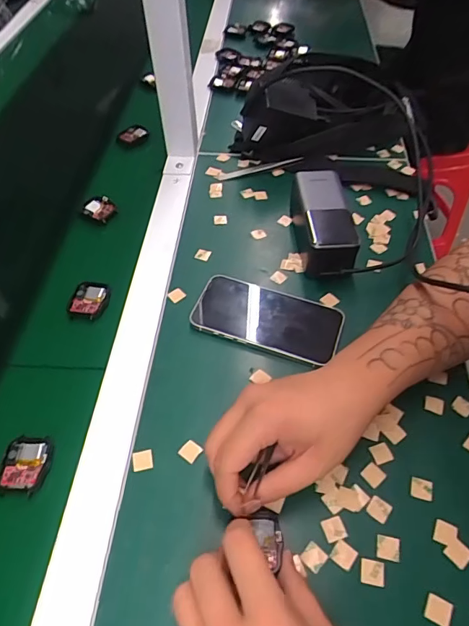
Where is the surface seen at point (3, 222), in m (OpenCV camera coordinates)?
(-0.443, -0.174, 0.832)

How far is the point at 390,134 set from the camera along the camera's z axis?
25.37 inches

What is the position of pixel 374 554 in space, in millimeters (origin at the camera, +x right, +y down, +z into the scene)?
(102, 176, 315)

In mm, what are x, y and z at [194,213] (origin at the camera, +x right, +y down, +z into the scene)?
(-52, -130, 566)

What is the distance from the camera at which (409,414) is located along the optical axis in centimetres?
38.4

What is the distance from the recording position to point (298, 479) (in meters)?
0.303

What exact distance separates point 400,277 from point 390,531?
27.2 centimetres

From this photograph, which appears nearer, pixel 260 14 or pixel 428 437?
pixel 428 437

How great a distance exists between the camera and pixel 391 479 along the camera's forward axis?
1.143 ft

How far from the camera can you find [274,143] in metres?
0.600

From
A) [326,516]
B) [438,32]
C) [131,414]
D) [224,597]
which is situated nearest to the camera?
[224,597]

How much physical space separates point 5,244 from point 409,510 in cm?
83.4

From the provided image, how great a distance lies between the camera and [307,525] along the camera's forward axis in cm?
32.7

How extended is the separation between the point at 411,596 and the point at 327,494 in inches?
3.28

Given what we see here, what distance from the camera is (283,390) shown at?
1.018 ft

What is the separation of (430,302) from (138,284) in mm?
440

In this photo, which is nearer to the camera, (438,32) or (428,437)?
(428,437)

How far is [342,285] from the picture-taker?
499mm

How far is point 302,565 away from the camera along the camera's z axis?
31.0 centimetres

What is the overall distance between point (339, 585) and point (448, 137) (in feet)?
4.107

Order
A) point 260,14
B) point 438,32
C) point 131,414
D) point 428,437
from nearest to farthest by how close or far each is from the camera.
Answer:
1. point 428,437
2. point 131,414
3. point 438,32
4. point 260,14

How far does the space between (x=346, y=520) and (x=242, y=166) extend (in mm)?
469
